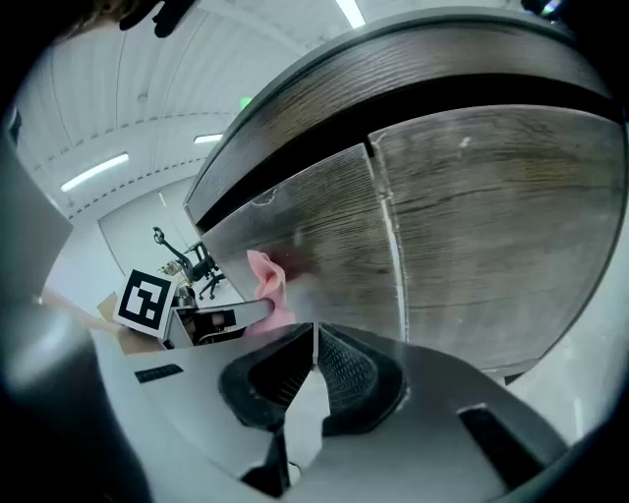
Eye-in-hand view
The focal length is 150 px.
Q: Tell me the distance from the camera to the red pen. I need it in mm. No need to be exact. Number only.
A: no red pen in this image
Q: From where this photo was taken, how far away is the spot at pixel [317, 195]? I need it in mm. No need to be exact. Number only.
A: 143
Q: Does this frame include the cloth?
A: yes
Q: So how far away from us is the spot at pixel [300, 263] in this picture? I need it in mm. No need to be exact. Number only.
A: 205
